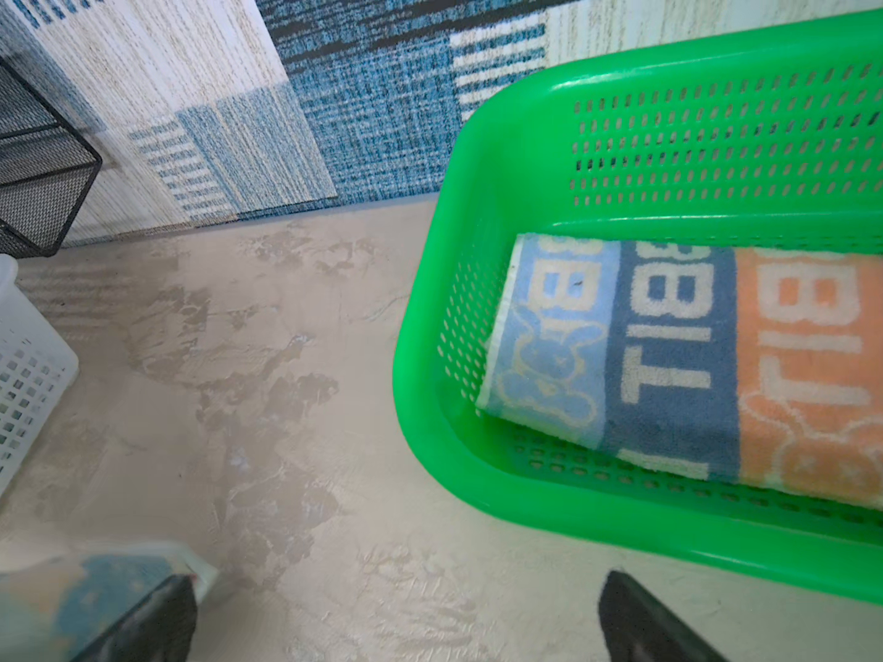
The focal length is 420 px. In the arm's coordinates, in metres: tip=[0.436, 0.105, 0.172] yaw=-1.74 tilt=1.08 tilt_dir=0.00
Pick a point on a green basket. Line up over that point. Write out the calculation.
Green basket: at (711, 57)
Spot straight below the gripper: (479, 637)
Gap right in the image ≈ 0.170 m
Gap up in the image ≈ 0.251 m
Image right, in the arm's axes = (cos(yaw), sin(yaw)) = (cos(-1.74), sin(-1.74)) = (-0.168, -0.986)
Image up, in the arm's axes = (-sin(yaw), cos(yaw)) = (0.986, -0.168)
Move = gap right × image right + gap up × image up = 0.170 × (-0.168, -0.986) + 0.251 × (0.986, -0.168) = (0.219, -0.210) m
Target = tip + move = (0.436, 0.105) + (0.219, -0.210) = (0.655, -0.105) m
Distance to move = √(0.219² + (-0.210)²) = 0.303 m
Already lined up (within 0.02 m)? 0.303 ≥ 0.02, so no
